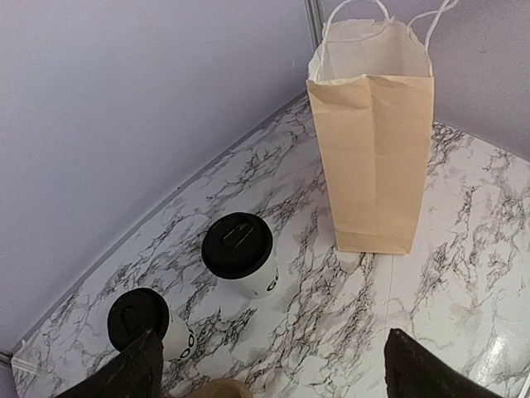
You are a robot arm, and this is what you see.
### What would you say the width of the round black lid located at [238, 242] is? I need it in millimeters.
About 88 millimetres.

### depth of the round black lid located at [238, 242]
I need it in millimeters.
About 319 millimetres.

